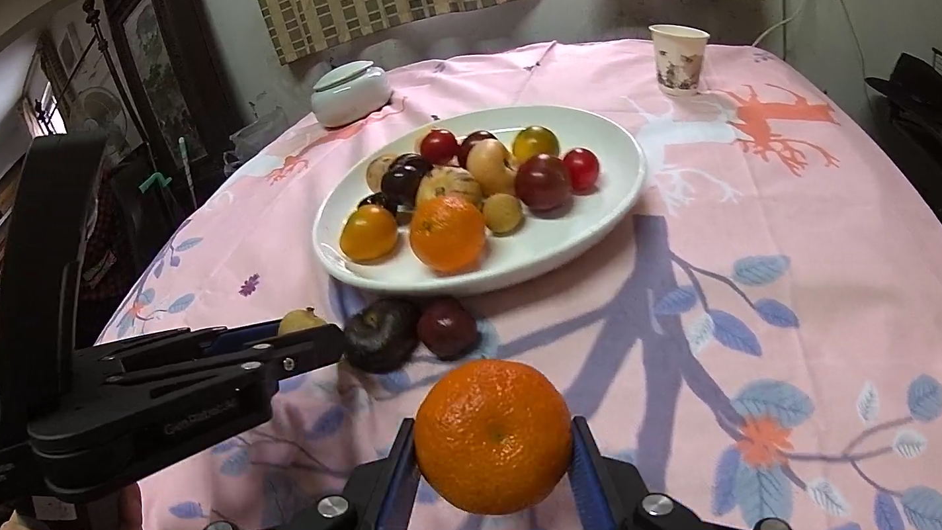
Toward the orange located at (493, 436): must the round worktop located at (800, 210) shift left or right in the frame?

left

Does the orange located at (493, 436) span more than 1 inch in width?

yes

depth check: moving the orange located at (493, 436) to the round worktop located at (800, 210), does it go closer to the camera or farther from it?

farther

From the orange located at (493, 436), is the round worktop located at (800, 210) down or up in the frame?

up

